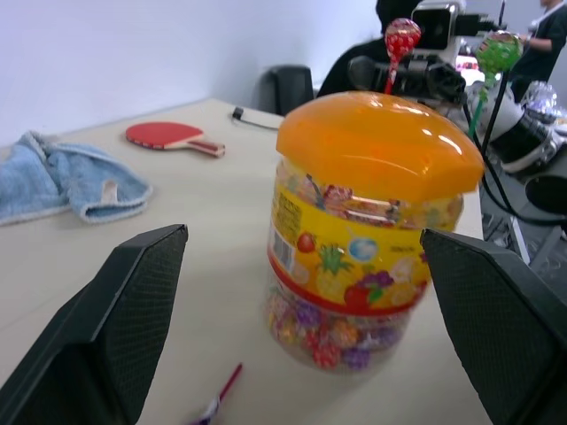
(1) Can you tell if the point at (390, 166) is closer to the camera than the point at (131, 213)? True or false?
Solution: True.
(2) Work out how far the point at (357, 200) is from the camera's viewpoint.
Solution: 20cm.
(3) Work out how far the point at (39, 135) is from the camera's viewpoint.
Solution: 54cm.
